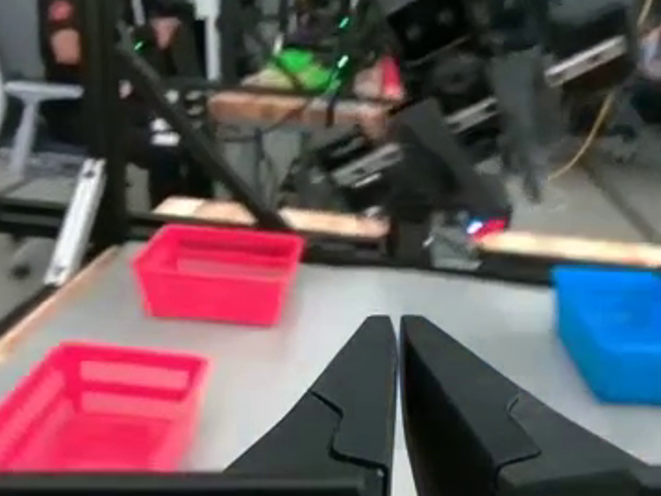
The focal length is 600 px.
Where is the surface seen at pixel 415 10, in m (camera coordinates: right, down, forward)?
(0.043, -0.120, 0.304)

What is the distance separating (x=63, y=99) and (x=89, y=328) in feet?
5.846

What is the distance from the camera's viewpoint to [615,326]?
0.596 m

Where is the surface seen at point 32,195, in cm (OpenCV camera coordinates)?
(-38.8, -6.9, 80.0)

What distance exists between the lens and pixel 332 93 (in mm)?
1703

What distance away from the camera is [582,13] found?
295 millimetres

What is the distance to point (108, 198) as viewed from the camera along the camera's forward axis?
0.707 m

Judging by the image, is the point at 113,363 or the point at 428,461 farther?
the point at 113,363

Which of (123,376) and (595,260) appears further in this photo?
(595,260)

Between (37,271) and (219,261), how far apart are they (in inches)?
79.08

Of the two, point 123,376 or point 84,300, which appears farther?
point 84,300

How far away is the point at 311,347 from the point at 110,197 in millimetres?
321

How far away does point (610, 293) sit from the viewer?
59.3 cm

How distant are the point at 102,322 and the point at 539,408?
0.556 meters

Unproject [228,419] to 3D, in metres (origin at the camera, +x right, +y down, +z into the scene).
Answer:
(-0.076, 0.128, 0.455)

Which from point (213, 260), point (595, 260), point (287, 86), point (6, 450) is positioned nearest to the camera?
point (6, 450)

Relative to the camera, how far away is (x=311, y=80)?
1.866 meters

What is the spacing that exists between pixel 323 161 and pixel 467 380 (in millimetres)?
277

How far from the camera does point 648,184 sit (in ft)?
12.623

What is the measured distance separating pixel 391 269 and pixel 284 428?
2.134 feet

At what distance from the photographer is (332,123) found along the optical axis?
1.595 m

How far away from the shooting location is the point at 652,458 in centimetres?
43.8

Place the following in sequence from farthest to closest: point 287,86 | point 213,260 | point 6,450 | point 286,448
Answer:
point 287,86, point 213,260, point 6,450, point 286,448
